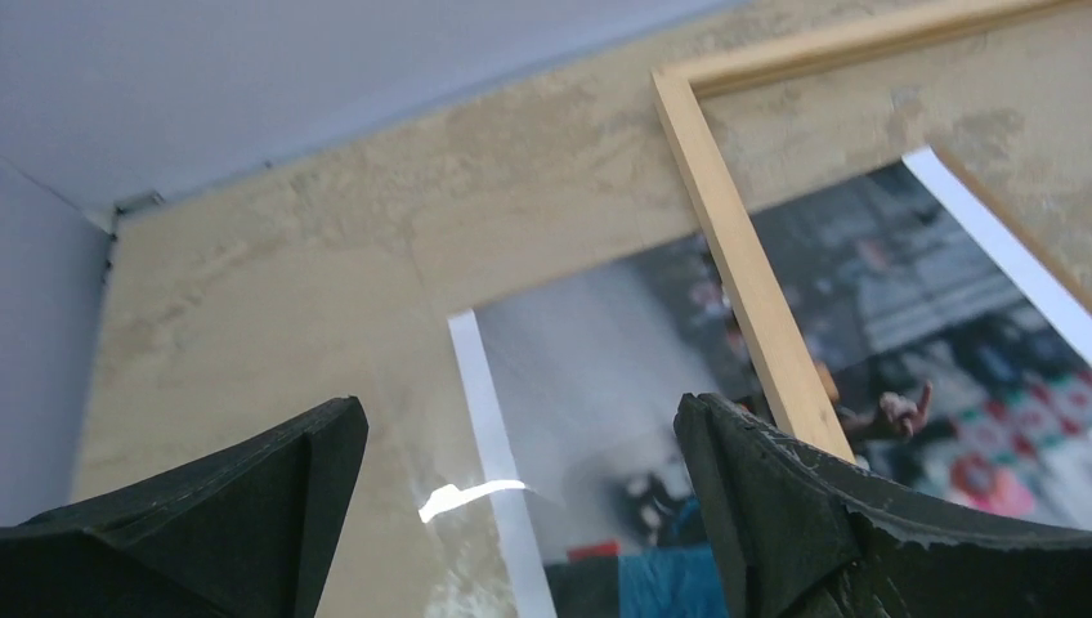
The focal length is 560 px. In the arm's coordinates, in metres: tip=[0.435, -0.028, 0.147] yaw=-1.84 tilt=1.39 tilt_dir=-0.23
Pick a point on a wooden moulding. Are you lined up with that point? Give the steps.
Wooden moulding: at (801, 54)
Going straight down, the gripper lands at: (590, 514)
Offset right in the image ≈ 0.153 m
Offset up in the image ≈ 0.286 m
Image right, in the arm's axes = (cos(yaw), sin(yaw)) = (cos(-1.84), sin(-1.84)) = (-0.266, -0.964)
Image up, in the arm's axes = (-sin(yaw), cos(yaw)) = (0.964, -0.266)
Move = offset right · image right + offset up · image up = 0.153 · (-0.266, -0.964) + 0.286 · (0.964, -0.266) = (0.235, -0.224) m
Goal = tip + move = (0.435, -0.028) + (0.235, -0.224) = (0.670, -0.252) m
Length of the move = √(0.235² + (-0.224)²) = 0.325 m
Lined up (within 0.02 m)? 0.325 ≥ 0.02, so no
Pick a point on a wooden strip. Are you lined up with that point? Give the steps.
Wooden strip: at (801, 408)
Going straight down, the gripper lands at: (590, 514)
Offset right in the image ≈ 0.097 m
Offset up in the image ≈ 0.036 m
Image right, in the arm's axes = (cos(yaw), sin(yaw)) = (cos(-1.84), sin(-1.84)) = (-0.266, -0.964)
Image up, in the arm's axes = (-sin(yaw), cos(yaw)) = (0.964, -0.266)
Move = offset right · image right + offset up · image up = 0.097 · (-0.266, -0.964) + 0.036 · (0.964, -0.266) = (0.009, -0.103) m
Goal = tip + move = (0.435, -0.028) + (0.009, -0.103) = (0.444, -0.131) m
Length of the move = √(0.009² + (-0.103)²) = 0.103 m
Lined up (within 0.02 m)? 0.103 ≥ 0.02, so no
